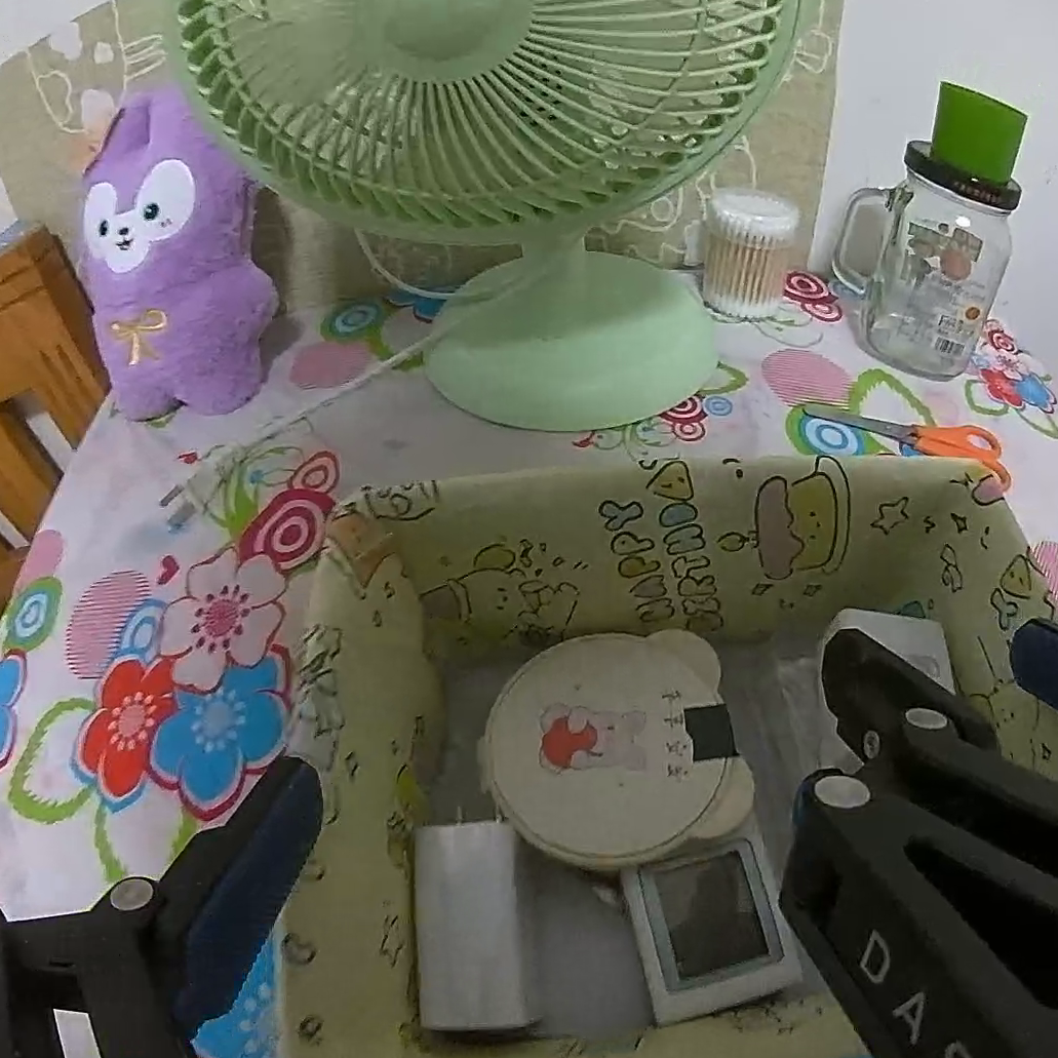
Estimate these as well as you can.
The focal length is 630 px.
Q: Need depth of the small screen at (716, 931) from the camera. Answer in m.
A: 0.156
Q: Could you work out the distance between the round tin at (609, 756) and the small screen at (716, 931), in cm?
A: 6.1
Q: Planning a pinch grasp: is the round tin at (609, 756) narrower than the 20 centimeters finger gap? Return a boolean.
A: True
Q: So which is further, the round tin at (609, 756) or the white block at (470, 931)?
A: round tin
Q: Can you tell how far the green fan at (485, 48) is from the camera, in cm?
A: 13.0
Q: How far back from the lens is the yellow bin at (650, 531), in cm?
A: 17.3
